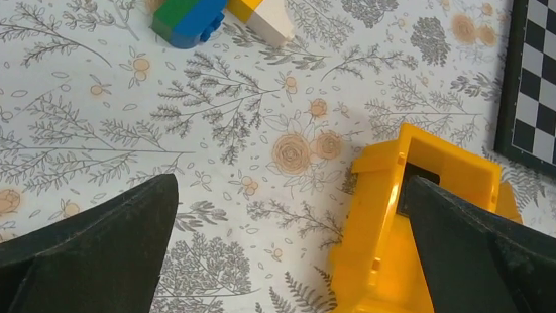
> Under 40cm from my fingertips to the yellow bin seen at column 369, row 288?
yep
